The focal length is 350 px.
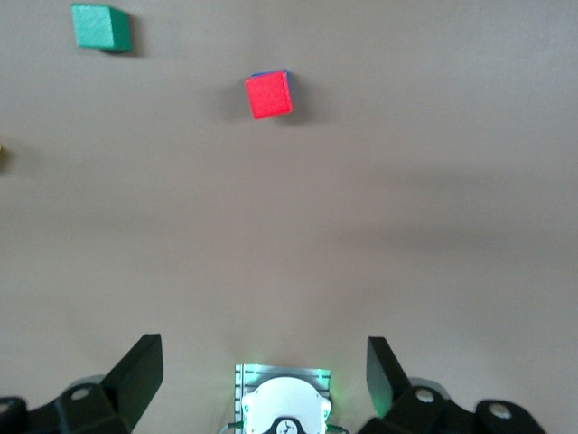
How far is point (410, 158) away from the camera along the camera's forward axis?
0.548 m

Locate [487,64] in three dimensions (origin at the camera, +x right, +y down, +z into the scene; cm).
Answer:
(28.1, -22.1, 49.7)

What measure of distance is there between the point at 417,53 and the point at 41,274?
735 millimetres

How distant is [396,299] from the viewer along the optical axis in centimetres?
64.3

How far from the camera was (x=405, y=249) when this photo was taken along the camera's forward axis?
1.987ft

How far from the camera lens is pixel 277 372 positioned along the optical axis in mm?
716

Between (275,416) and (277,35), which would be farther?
(275,416)

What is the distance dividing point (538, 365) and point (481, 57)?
1.986ft

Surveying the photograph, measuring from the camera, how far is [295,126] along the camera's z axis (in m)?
0.533

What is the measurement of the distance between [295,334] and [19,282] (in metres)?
0.524

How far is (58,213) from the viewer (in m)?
0.591

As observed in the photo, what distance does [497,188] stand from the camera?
22.19 inches

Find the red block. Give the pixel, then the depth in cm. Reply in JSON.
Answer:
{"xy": [268, 96], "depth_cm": 44.6}

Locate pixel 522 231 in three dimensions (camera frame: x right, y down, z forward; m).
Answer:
(0.394, 0.023, 0.590)

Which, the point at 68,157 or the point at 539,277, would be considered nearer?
the point at 68,157

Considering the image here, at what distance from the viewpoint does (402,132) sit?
53.3 centimetres

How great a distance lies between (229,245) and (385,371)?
508mm

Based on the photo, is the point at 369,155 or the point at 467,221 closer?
the point at 369,155
